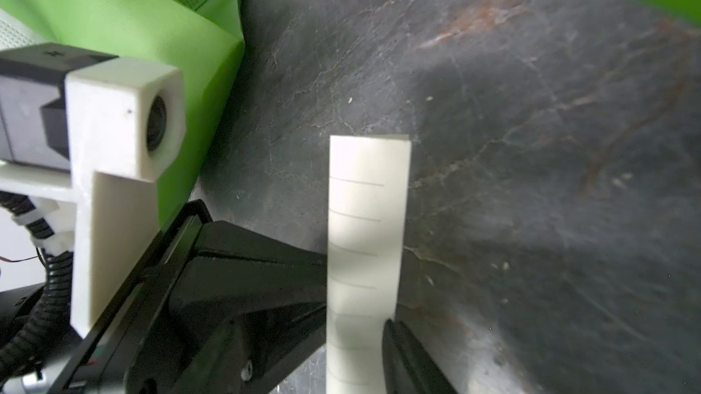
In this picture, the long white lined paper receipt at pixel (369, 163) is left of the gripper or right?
right
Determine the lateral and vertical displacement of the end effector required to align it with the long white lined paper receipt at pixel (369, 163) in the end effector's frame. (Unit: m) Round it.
right: 0.02 m and up: 0.05 m
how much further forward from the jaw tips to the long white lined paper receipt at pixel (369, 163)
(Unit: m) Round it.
roughly 0.02 m
